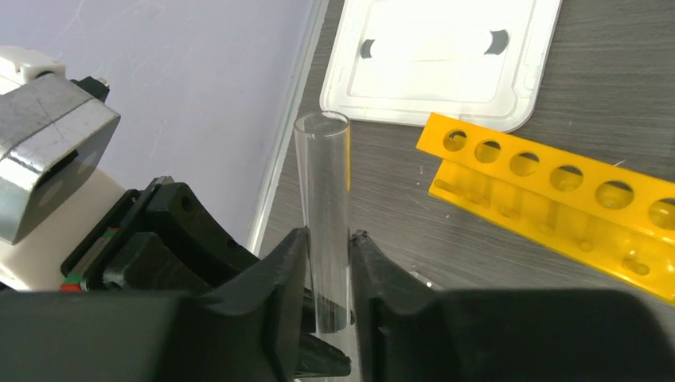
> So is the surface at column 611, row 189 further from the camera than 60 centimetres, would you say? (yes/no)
No
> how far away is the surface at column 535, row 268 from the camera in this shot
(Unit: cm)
34
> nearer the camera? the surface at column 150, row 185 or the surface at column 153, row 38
surface at column 150, row 185
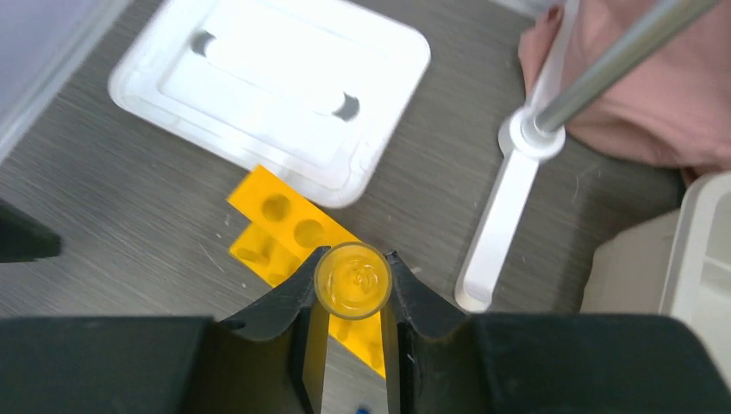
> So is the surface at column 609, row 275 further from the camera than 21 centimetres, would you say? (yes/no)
Yes
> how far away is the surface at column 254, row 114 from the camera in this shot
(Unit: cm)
40
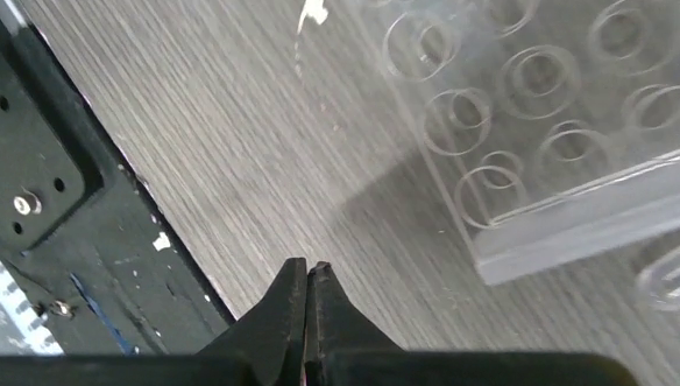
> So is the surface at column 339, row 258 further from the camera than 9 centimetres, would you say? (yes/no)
Yes
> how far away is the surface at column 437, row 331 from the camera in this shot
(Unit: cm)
17
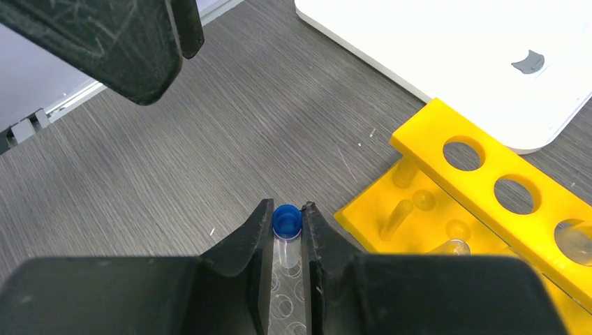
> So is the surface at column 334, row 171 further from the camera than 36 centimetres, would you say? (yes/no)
No
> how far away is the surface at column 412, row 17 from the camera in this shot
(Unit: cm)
33
